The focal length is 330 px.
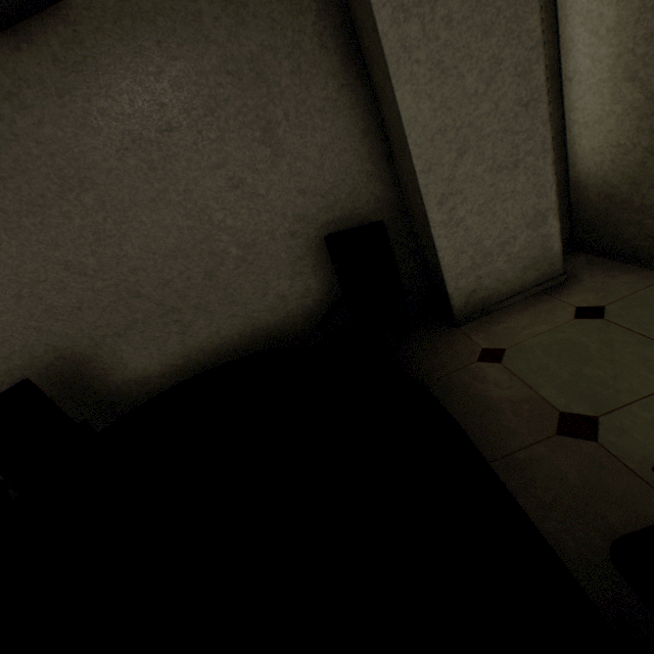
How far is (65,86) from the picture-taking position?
212 cm

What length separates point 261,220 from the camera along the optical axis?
103 inches

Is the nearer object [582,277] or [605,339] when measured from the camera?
[605,339]

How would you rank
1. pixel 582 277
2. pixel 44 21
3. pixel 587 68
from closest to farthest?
1. pixel 44 21
2. pixel 587 68
3. pixel 582 277

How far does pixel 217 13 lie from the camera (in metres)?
2.08

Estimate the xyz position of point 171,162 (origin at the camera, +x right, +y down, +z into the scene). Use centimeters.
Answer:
(-113, -119, 237)

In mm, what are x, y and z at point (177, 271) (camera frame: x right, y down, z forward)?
(-1229, -457, 2686)

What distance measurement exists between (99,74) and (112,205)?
81 centimetres

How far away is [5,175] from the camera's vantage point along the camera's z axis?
2.26m

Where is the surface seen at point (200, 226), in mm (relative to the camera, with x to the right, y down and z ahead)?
(-993, -792, 2572)

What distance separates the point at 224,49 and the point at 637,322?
321 centimetres

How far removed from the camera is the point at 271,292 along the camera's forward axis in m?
2.87

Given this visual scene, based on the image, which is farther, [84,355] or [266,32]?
[84,355]

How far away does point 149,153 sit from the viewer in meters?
2.33

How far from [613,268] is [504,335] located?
1119 millimetres

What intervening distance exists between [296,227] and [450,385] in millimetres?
1697

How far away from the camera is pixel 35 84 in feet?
6.86

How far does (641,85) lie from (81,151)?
12.0 feet

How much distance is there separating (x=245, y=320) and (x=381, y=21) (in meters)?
2.26

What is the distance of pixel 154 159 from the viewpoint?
2350mm

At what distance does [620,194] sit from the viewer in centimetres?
244

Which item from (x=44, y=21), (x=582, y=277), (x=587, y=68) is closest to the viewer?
(x=44, y=21)

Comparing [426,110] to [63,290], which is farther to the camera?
[63,290]
